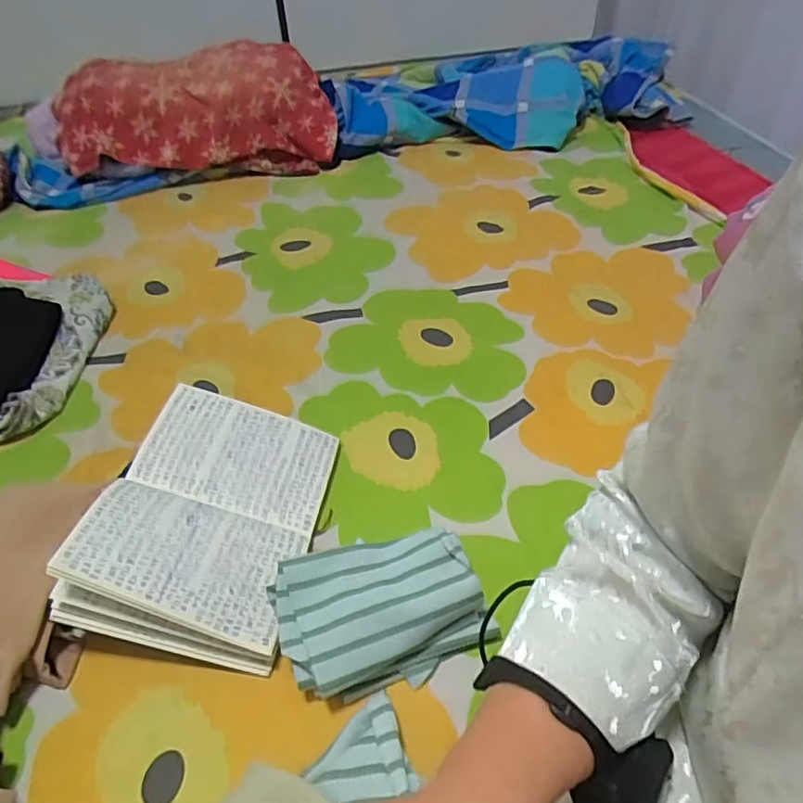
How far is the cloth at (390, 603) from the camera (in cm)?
54.6
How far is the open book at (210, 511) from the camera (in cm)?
60.9
